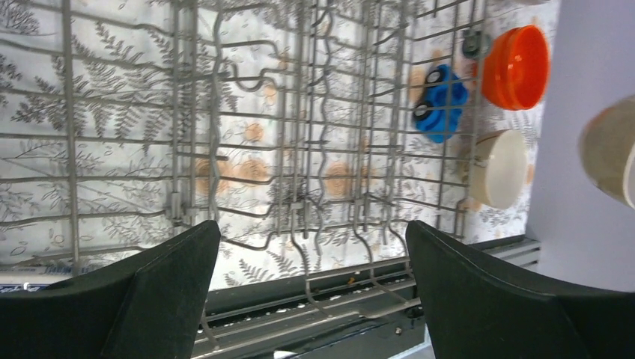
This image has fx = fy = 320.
nearer the camera? the point at 356,93 or the point at 105,71 -> the point at 105,71
Checking: how far is the point at 281,160 from my camera right now? -> 33.0 centimeters
For this image, is the camera closer to the point at 426,176 or not, when compared with the point at 46,84? -> no
Next: the point at 52,107 or the point at 300,149, which is closer to the camera? -> the point at 52,107
How far is the point at 46,84 from the point at 300,149? -> 20.9 centimeters
